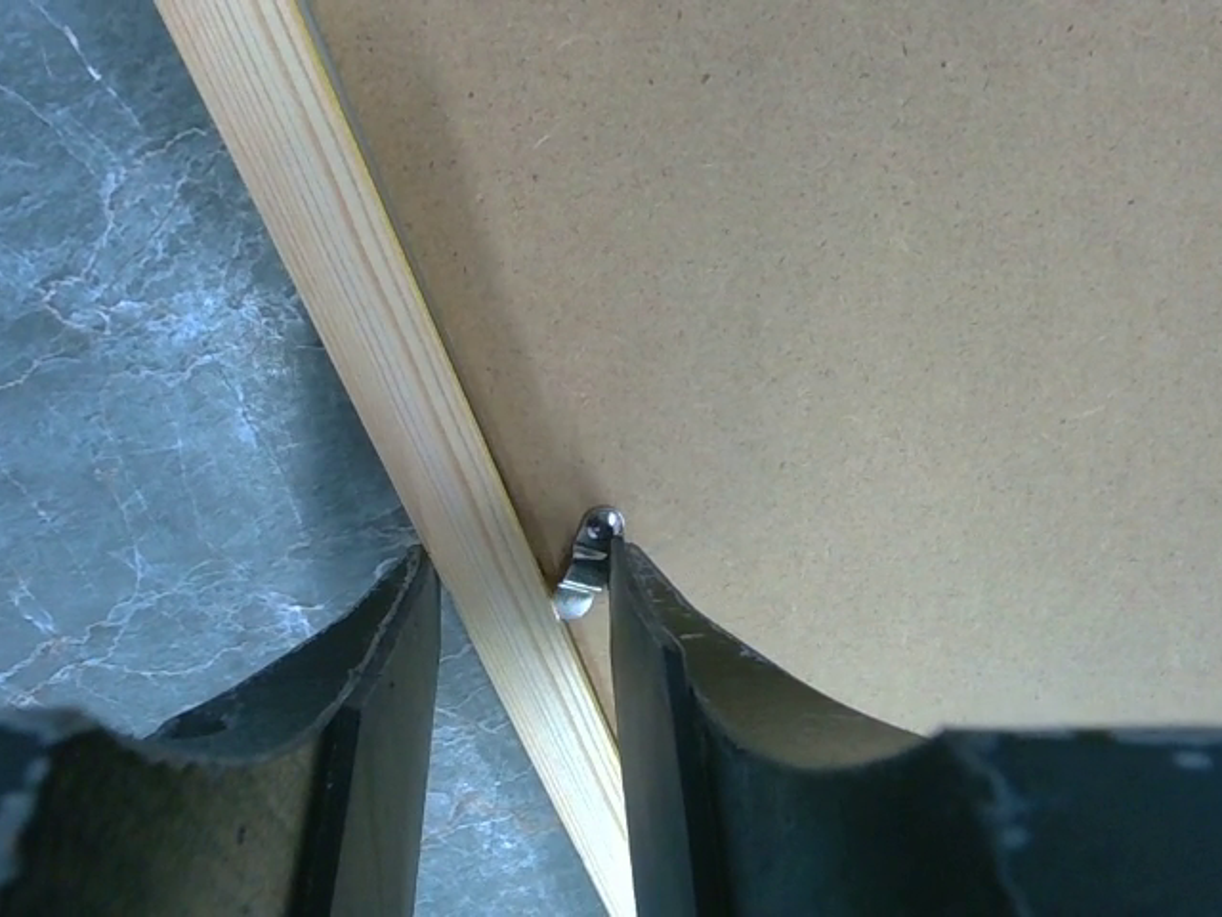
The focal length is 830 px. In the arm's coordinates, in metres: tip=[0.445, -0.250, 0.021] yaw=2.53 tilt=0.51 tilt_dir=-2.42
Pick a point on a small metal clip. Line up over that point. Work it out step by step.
Small metal clip: pixel (587, 574)
Going straight down, the gripper lands at: (525, 563)
Gap right in the picture ≈ 0.012 m
Gap up in the picture ≈ -0.004 m
Picture right, in the arm's axes = (cos(yaw), sin(yaw)) = (cos(2.53), sin(2.53)) = (-0.819, 0.574)
Picture up, in the arm's axes = (-sin(yaw), cos(yaw)) = (-0.574, -0.819)
Move = gap right × picture right + gap up × picture up = 0.012 × (-0.819, 0.574) + (-0.004) × (-0.574, -0.819) = (-0.008, 0.010) m
Target = tip + move = (0.445, -0.250) + (-0.008, 0.010) = (0.437, -0.240) m
Distance to move = √((-0.008)² + 0.010²) = 0.013 m
Lined up already (within 0.02 m)? 0.013 < 0.02, so yes
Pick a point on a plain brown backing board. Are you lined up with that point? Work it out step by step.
Plain brown backing board: pixel (875, 262)
Going straight down, the gripper lands at: (525, 563)
Gap right in the picture ≈ 0.060 m
Gap up in the picture ≈ 0.053 m
Picture right, in the arm's axes = (cos(yaw), sin(yaw)) = (cos(2.53), sin(2.53)) = (-0.819, 0.574)
Picture up, in the arm's axes = (-sin(yaw), cos(yaw)) = (-0.574, -0.819)
Move = gap right × picture right + gap up × picture up = 0.060 × (-0.819, 0.574) + 0.053 × (-0.574, -0.819) = (-0.080, -0.009) m
Target = tip + move = (0.445, -0.250) + (-0.080, -0.009) = (0.365, -0.259) m
Distance to move = √((-0.080)² + (-0.009)²) = 0.081 m
Lined up (within 0.02 m)? 0.081 ≥ 0.02, so no
